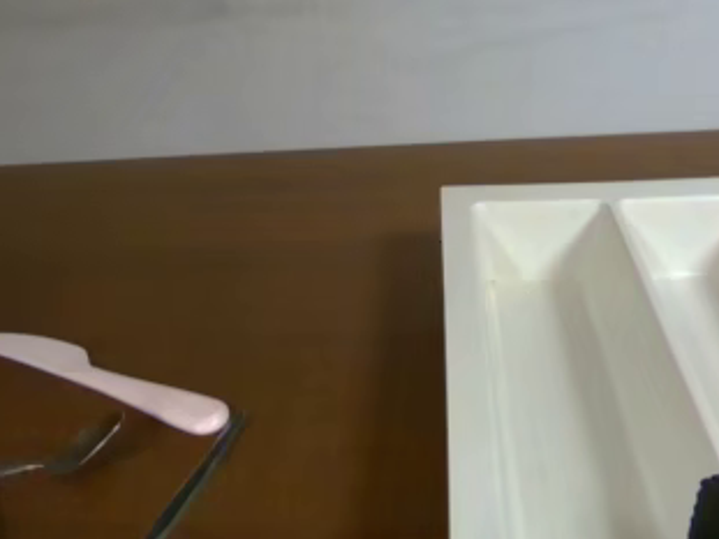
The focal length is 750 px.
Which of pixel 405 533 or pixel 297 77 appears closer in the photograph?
pixel 405 533

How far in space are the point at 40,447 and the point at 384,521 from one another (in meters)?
0.169

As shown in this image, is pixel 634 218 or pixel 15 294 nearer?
pixel 634 218

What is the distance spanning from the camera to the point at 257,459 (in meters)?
0.336

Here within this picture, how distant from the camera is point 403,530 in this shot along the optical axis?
0.298 meters

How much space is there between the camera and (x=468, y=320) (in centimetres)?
33.0

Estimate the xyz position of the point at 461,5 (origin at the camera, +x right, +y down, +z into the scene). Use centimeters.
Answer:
(7.5, -19.6, 55.6)

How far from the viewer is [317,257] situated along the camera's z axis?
1.567 ft

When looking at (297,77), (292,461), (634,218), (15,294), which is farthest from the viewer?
(297,77)

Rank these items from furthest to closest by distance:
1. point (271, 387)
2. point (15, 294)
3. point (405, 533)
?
point (15, 294) → point (271, 387) → point (405, 533)

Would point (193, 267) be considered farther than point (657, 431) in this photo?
Yes

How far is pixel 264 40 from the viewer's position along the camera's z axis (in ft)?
1.893

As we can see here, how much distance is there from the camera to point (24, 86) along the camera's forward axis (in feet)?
1.994

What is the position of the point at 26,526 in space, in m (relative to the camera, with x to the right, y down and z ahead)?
(-0.140, 0.108, 0.312)

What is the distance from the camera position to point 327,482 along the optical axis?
32.1cm

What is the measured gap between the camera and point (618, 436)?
0.330m

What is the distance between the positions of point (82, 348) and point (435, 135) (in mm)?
329

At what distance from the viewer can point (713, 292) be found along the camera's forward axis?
1.359ft

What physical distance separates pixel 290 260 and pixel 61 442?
0.181 metres

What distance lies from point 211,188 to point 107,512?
1.012ft

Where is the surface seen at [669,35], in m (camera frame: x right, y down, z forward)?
(0.230, -0.174, 0.559)

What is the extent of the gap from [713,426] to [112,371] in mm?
287

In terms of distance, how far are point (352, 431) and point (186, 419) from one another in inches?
3.15
